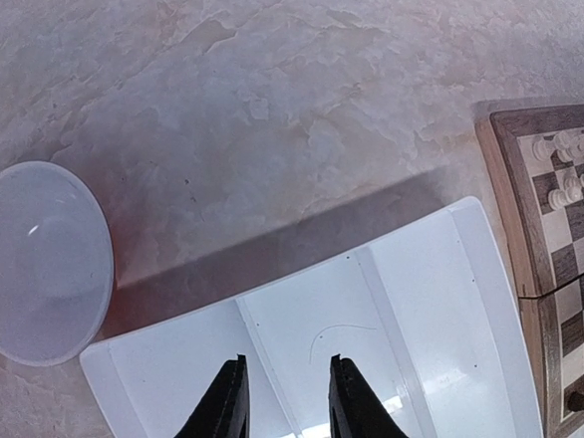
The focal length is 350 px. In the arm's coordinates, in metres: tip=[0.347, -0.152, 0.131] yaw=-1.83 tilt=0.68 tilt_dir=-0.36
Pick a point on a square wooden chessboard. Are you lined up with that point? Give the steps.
Square wooden chessboard: at (554, 244)
Going straight down, the gripper lands at: (272, 322)
Offset right in the image ≈ 0.213 m
Offset up in the image ≈ 0.038 m
Image right, in the arm's axes = (cos(yaw), sin(yaw)) = (cos(-1.83), sin(-1.83)) = (-0.256, -0.967)
Image up, in the arm's axes = (-sin(yaw), cos(yaw)) = (0.967, -0.256)
Move = offset right × image right + offset up × image up = 0.213 × (-0.256, -0.967) + 0.038 × (0.967, -0.256) = (-0.018, -0.216) m
Goal = tip + move = (0.347, -0.152) + (-0.018, -0.216) = (0.329, -0.368) m
Distance to move = √((-0.018)² + (-0.216)²) = 0.217 m
Lined up (within 0.02 m)? 0.217 ≥ 0.02, so no
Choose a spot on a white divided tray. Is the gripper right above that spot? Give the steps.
White divided tray: at (415, 304)
Going straight down, the gripper lands at: (272, 322)
Offset right in the image ≈ 0.097 m
Offset up in the image ≈ 0.006 m
Image right, in the arm's axes = (cos(yaw), sin(yaw)) = (cos(-1.83), sin(-1.83)) = (-0.256, -0.967)
Image up, in the arm's axes = (-sin(yaw), cos(yaw)) = (0.967, -0.256)
Move = offset right × image right + offset up × image up = 0.097 × (-0.256, -0.967) + 0.006 × (0.967, -0.256) = (-0.019, -0.095) m
Goal = tip + move = (0.347, -0.152) + (-0.019, -0.095) = (0.328, -0.247) m
Distance to move = √((-0.019)² + (-0.095)²) = 0.097 m
Lined up (within 0.02 m)? 0.097 ≥ 0.02, so no
